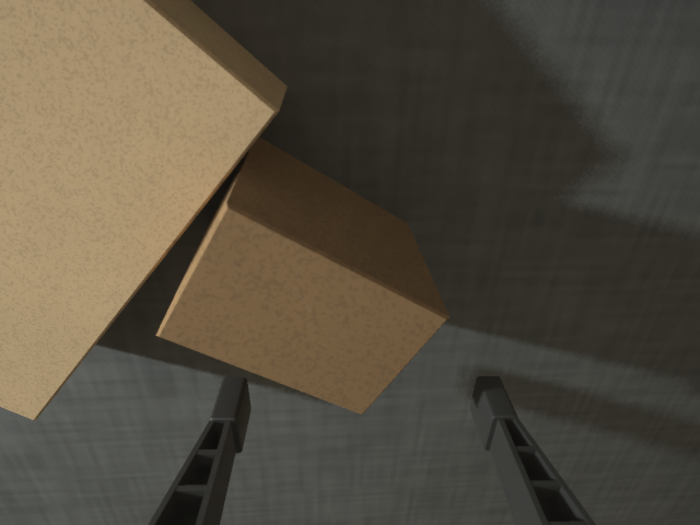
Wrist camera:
Question: Next, the distance between the box located at x=306, y=284 and point x=508, y=173. Roughly is fine.
Answer: Around 99 millimeters.

Question: How far apart, point to point, are point x=251, y=315 and point x=115, y=406? Roughly is fine.
Answer: Around 144 millimeters.

Question: Say the depth of the box located at x=306, y=284. Roughly is fine.
Answer: Around 110 millimeters.

Question: Can you tell me which is farther away, point x=264, y=174 or point x=26, y=46?
Answer: Point x=264, y=174.

Question: Is point x=251, y=315 less than 50 millimeters out from the lens? True or false?
Answer: False.

Question: Determine whether point x=115, y=406 or point x=511, y=90 is closer to the camera.
Answer: Point x=511, y=90.

